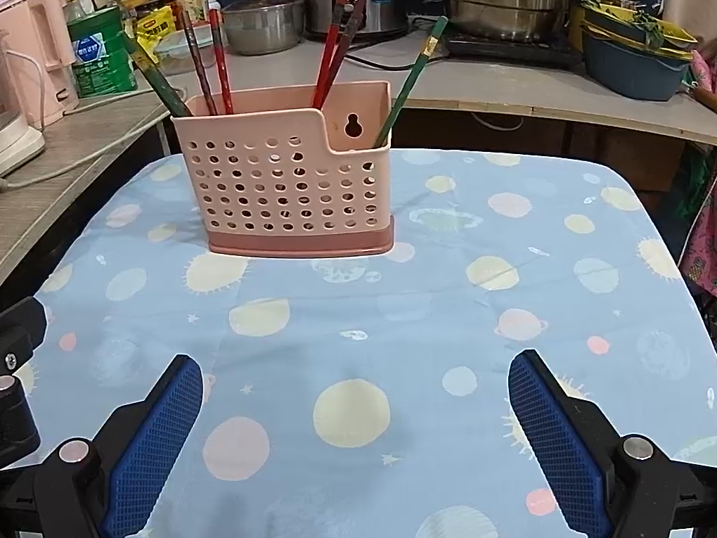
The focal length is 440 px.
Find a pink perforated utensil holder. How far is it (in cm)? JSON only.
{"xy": [285, 176], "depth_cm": 36.5}
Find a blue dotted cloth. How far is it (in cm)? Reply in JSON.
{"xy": [356, 520], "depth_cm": 22.7}
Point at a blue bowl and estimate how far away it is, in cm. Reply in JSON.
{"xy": [637, 75], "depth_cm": 62.5}
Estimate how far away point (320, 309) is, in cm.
36.0
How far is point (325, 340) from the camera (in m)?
0.335
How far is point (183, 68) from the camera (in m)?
0.811
